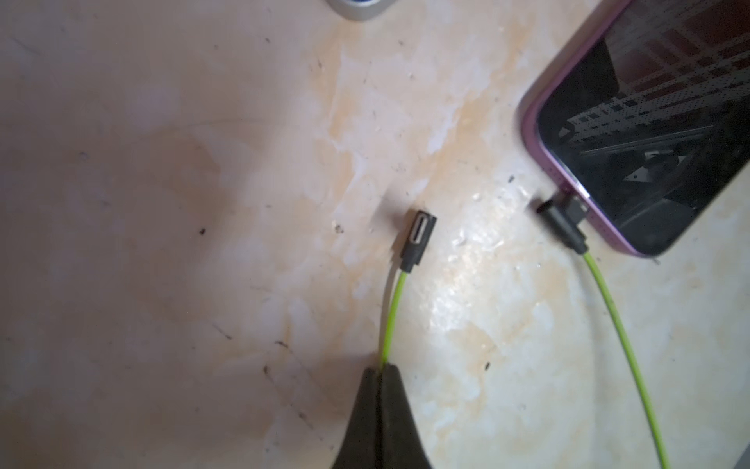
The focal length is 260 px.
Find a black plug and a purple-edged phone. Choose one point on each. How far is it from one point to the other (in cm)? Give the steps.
Black plug: at (425, 220), depth: about 8.8 cm
Purple-edged phone: at (636, 122), depth: about 9.1 cm
Gap in the image plane: about 8.0 cm
Depth gap = 9.1 - 8.8 = 0.3 cm
Straight-line distance = sqrt(gap in the image plane^2 + depth gap^2) = sqrt(8.0^2 + 0.3^2) = 8.0 cm
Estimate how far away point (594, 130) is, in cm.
9.0
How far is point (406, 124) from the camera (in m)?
0.090
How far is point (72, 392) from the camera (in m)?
0.090
